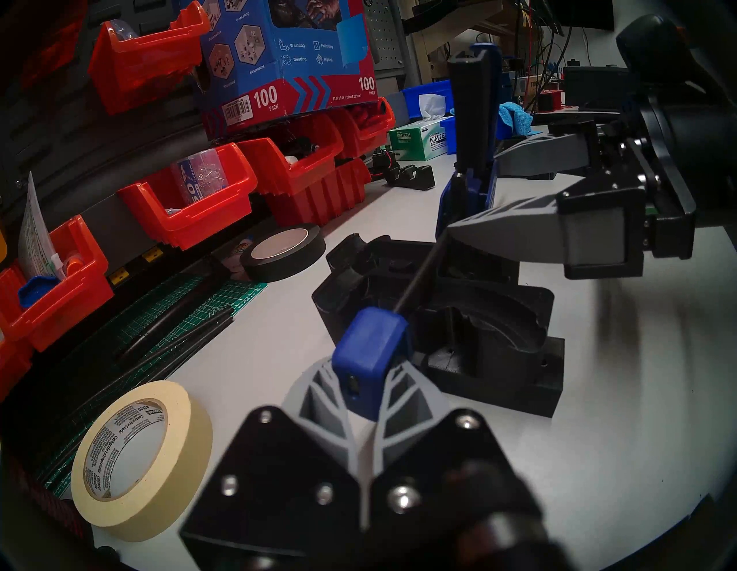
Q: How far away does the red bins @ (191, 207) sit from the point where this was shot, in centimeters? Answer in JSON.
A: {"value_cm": 23.2}
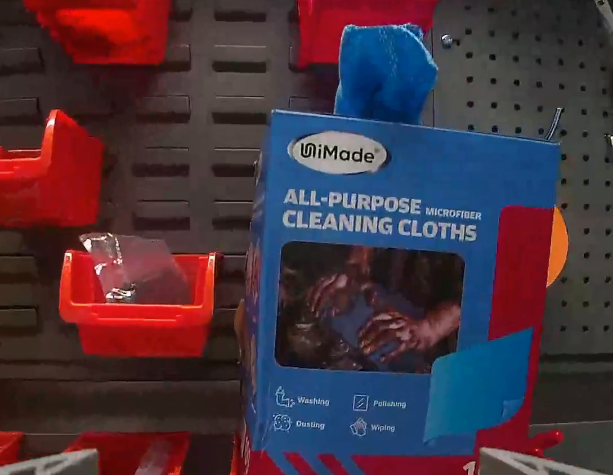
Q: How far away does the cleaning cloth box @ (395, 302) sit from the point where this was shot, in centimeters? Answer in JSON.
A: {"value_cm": 32.4}
